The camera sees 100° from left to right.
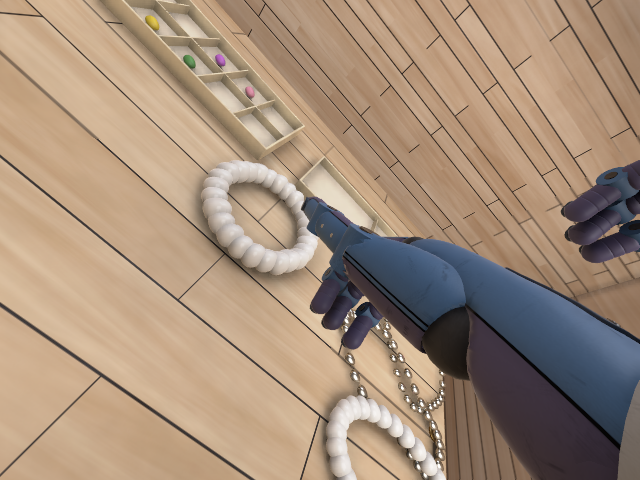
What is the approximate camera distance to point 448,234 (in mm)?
1245

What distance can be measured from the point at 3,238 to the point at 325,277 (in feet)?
0.923

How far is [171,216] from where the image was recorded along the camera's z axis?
0.348 meters

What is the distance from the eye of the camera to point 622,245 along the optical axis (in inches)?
6.49

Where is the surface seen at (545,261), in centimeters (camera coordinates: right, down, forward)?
(97.3, 9.3, 117.1)

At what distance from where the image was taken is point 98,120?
0.345 meters

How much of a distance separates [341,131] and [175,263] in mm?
992

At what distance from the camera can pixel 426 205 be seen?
1.204 meters

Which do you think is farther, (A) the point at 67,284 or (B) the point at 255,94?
(B) the point at 255,94

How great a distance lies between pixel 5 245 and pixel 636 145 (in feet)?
4.835

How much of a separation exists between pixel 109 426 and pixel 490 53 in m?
1.219

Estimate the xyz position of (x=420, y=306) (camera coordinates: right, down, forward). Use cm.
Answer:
(3.1, 2.1, 8.4)

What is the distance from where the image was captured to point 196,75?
47.0 centimetres

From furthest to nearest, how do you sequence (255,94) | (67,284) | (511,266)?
1. (511,266)
2. (255,94)
3. (67,284)

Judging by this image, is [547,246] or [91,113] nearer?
[91,113]

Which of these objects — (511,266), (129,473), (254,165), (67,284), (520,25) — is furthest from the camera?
(511,266)

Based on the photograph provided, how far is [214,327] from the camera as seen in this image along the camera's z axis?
12.42 inches

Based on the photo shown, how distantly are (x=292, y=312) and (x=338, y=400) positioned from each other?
5.37 inches

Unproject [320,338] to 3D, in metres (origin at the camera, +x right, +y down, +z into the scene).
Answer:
(0.001, 0.149, 0.412)

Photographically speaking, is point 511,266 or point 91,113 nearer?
point 91,113

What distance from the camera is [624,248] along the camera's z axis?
0.540 feet

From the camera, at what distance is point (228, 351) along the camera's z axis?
313 mm

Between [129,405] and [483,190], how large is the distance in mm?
1240
